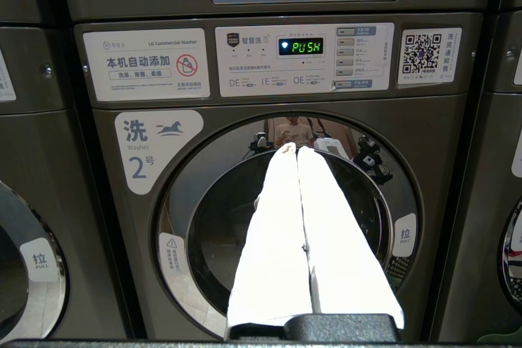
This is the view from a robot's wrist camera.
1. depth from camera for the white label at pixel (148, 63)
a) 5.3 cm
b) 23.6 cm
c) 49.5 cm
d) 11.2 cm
c)
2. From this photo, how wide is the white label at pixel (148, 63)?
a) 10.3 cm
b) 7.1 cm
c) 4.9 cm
a)
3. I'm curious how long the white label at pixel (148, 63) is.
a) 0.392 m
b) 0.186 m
b)
